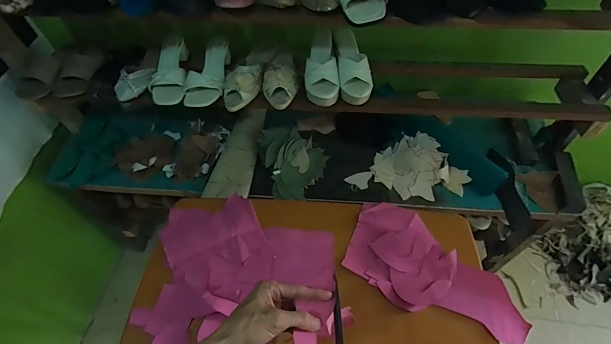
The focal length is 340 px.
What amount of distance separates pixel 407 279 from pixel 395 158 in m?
0.392

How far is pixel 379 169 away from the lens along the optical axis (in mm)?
1024

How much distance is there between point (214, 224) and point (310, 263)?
0.247 m

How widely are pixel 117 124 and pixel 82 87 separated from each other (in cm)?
18.4

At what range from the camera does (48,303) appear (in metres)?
1.108

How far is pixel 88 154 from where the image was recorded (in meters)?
1.075

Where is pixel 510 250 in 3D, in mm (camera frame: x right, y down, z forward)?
(746, 286, 1252)

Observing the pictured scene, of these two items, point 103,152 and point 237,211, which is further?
point 103,152

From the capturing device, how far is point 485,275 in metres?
0.761

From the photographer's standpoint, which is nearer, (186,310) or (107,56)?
(186,310)

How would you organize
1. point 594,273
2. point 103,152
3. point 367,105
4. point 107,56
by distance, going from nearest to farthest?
point 367,105 → point 107,56 → point 103,152 → point 594,273

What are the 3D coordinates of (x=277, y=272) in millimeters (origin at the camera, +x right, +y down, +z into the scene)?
(-62, 224, 765)

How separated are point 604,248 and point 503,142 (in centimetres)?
84.2

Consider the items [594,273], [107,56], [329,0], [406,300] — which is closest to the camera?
[329,0]

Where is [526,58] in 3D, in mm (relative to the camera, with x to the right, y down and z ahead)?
(686, -354, 1068)

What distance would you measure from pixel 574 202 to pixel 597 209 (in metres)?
0.832

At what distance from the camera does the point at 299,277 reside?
761mm

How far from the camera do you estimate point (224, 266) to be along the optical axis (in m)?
0.758

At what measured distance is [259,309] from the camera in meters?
0.411

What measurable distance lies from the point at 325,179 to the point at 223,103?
0.358 metres

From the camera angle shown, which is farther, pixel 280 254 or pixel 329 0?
pixel 280 254

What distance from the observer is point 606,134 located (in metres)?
1.551

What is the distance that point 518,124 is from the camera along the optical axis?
108.2 cm
